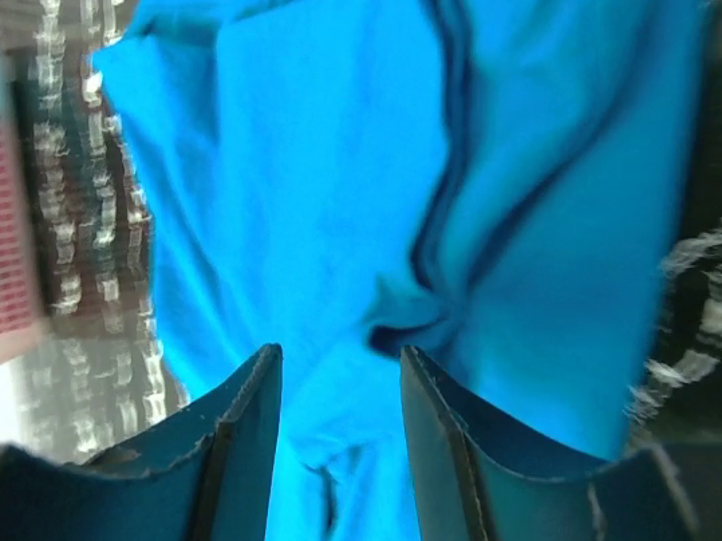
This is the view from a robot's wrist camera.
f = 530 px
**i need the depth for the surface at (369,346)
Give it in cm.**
17.2

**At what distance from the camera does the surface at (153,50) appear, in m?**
0.215

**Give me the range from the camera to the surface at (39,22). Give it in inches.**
14.7

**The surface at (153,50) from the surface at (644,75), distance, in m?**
0.183

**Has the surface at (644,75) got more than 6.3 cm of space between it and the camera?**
Yes

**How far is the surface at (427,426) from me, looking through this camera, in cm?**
10.3

